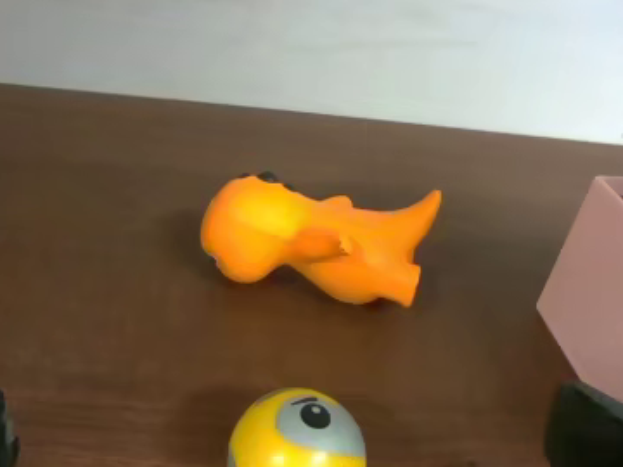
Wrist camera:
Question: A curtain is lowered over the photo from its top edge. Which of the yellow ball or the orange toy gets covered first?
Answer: the orange toy

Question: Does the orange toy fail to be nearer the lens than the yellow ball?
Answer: yes

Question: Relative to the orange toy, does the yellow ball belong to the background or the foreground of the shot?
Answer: the foreground

